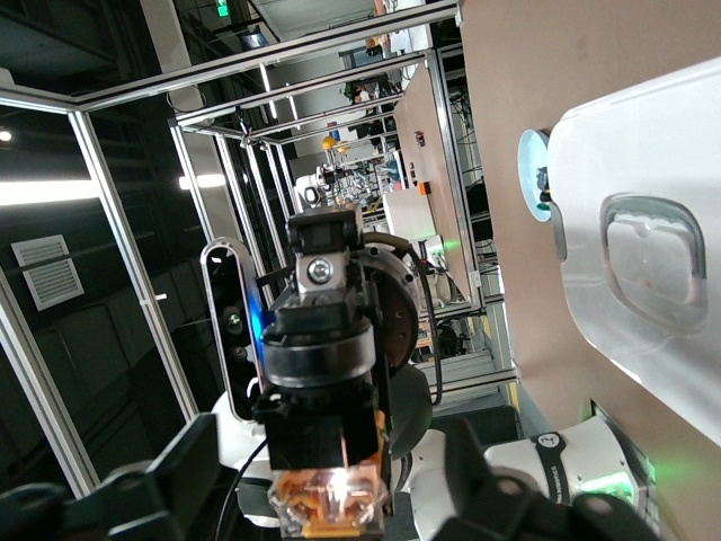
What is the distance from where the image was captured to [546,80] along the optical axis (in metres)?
0.768

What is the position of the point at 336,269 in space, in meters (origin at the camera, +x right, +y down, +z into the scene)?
(-0.013, -0.001, 0.206)

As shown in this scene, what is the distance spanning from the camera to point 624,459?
0.743 m

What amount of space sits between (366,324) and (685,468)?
0.647 meters

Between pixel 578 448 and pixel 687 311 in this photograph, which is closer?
pixel 687 311

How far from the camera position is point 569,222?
426mm

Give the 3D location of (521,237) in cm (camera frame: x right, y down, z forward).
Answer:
(40.6, -9.0, 112.0)

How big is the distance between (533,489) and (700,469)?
2.099 ft

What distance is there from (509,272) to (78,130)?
54.06 inches

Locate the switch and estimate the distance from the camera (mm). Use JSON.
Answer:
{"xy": [331, 497], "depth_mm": 189}

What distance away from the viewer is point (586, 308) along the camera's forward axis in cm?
43.1

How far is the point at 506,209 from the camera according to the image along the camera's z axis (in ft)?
3.907

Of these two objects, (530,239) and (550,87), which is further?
(530,239)

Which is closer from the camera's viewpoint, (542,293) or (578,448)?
(578,448)

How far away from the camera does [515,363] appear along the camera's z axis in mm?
1489

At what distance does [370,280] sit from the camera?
0.264 m

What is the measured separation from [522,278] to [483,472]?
115.0cm

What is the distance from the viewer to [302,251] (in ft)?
0.694
